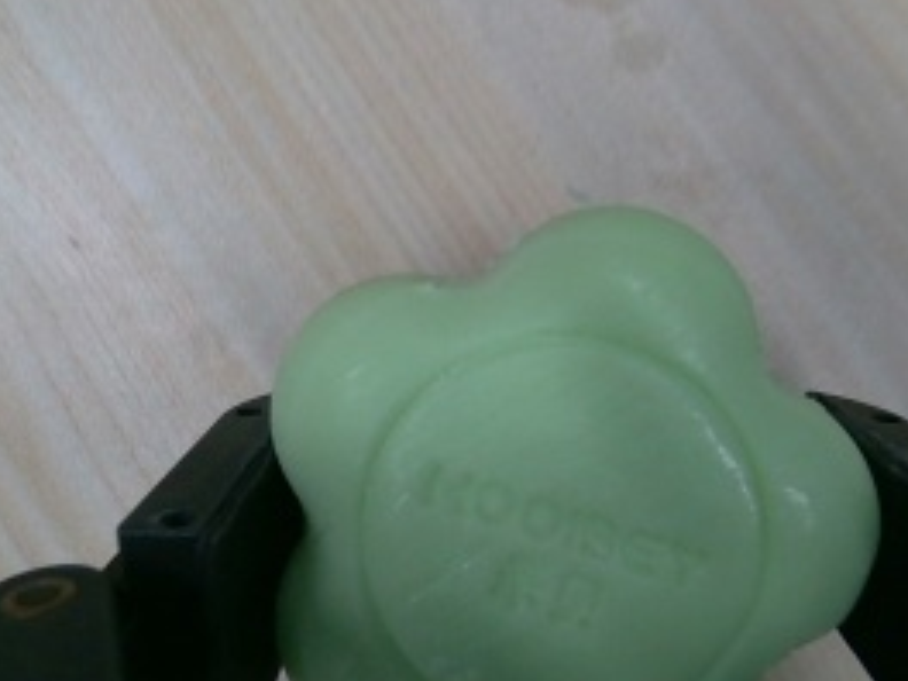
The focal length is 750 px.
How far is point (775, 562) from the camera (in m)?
0.06
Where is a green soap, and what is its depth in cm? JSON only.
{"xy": [589, 507], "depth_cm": 6.1}
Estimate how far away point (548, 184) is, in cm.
11.9
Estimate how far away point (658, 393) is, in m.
0.06
